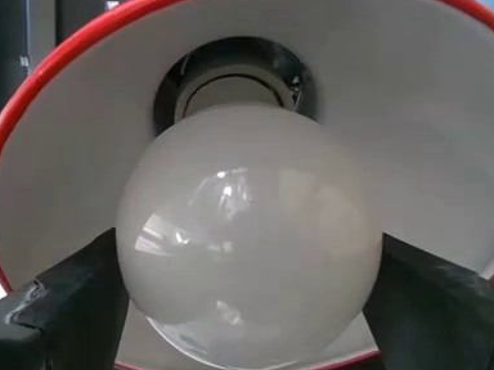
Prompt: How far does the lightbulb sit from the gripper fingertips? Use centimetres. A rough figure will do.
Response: 3 cm

